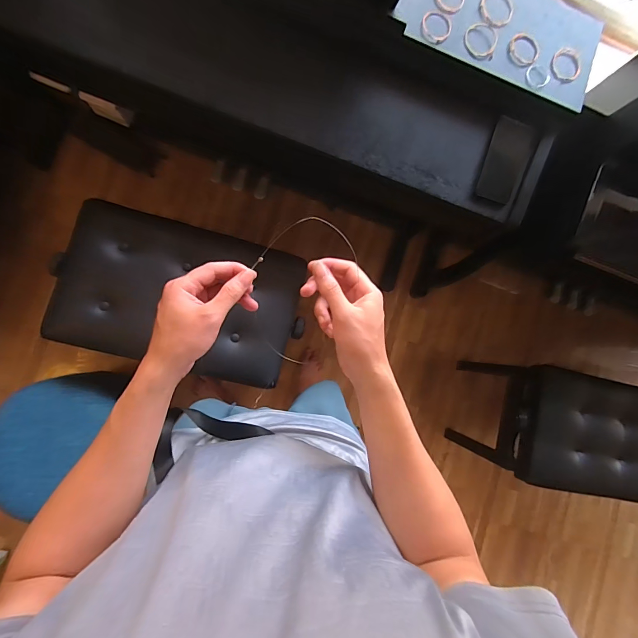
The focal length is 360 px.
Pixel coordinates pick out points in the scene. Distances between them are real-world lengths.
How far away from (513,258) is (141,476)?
1.648 meters

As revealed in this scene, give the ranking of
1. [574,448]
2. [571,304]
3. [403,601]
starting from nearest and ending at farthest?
[403,601] → [574,448] → [571,304]

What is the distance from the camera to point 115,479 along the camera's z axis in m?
0.346

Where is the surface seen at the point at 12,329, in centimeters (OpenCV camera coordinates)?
(-119.3, 4.0, 140.6)

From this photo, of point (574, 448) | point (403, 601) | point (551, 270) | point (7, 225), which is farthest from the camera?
point (551, 270)

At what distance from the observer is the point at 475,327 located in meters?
1.653

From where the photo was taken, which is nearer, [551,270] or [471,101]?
[471,101]

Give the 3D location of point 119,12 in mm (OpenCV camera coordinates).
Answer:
(-403, -619, 729)

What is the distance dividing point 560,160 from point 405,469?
1.462m

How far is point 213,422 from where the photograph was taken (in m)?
0.505

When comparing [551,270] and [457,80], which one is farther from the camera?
[551,270]

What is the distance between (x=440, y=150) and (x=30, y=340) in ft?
5.303

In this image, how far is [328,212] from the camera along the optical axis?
158.7 centimetres

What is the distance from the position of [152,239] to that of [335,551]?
2.783 feet

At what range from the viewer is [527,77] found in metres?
0.696

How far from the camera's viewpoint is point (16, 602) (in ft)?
1.001

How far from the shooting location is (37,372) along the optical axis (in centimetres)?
140.7

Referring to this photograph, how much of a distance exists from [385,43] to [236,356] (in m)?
0.730

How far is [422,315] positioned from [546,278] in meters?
0.555

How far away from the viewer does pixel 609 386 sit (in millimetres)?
1182

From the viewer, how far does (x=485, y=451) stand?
132.6 cm

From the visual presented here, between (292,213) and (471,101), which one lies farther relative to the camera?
(292,213)

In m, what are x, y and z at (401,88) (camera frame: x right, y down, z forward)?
(0.157, -0.440, 0.689)
